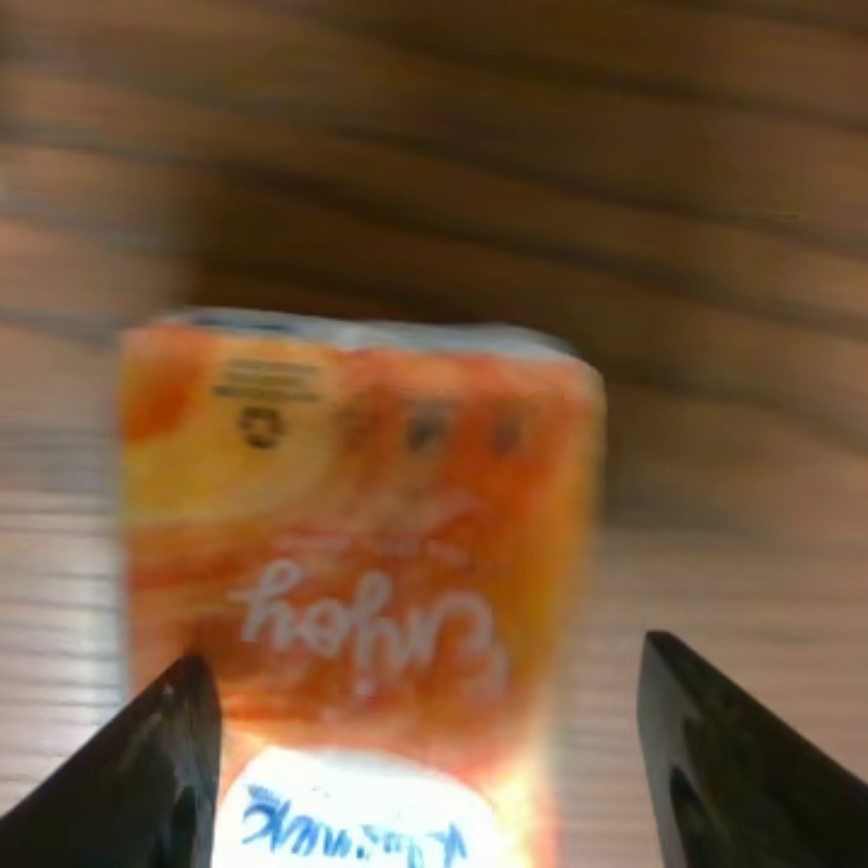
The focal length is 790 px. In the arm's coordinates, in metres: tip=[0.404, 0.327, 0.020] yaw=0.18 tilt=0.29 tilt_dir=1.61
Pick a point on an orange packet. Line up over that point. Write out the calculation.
Orange packet: pixel (355, 579)
Spot straight below the gripper: (404, 702)
Offset right in the picture ≈ -0.006 m
Offset up in the picture ≈ 0.015 m
Picture right, in the arm's axes = (cos(yaw), sin(yaw)) = (cos(0.18), sin(0.18)) = (0.984, 0.179)
Picture up, in the arm's axes = (-sin(yaw), cos(yaw)) = (-0.179, 0.984)
Move = offset right * picture right + offset up * picture up = -0.006 * (0.984, 0.179) + 0.015 * (-0.179, 0.984) = (-0.009, 0.014) m
New position = tip + move = (0.404, 0.327) + (-0.009, 0.014) = (0.395, 0.341) m
Length of the move = sqrt((-0.009)^2 + 0.014^2) = 0.017 m
Lined up before the move (within 0.02 m)? 0.017 < 0.02, so yes
